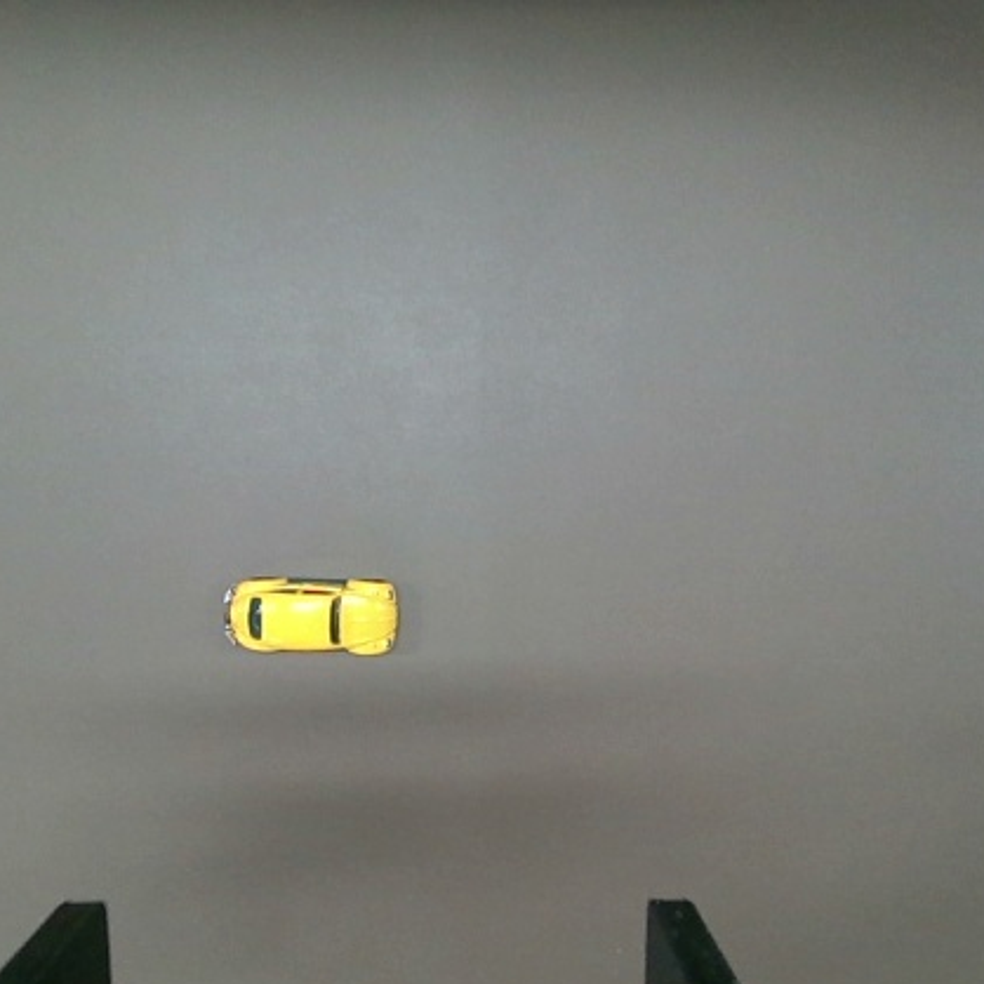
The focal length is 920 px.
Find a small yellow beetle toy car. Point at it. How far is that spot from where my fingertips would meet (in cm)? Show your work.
Where the fingertips would meet: pixel (380, 920), depth: about 16.4 cm
Small yellow beetle toy car: pixel (309, 613), depth: about 56.7 cm
Forward = object depth - fingertip depth = 56.7 - 16.4 = 40.3 cm
Right of the fingertips: about -6.9 cm
Down from the fingertips: about -3.9 cm
Straight-line distance = sqrt(forward^2 + right^2 + down^2) = sqrt(40.3^2 + (-6.9)^2 + (-3.9)^2) = 41.1 cm
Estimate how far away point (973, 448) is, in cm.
60.8
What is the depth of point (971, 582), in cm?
61.6
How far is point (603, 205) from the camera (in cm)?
58.6
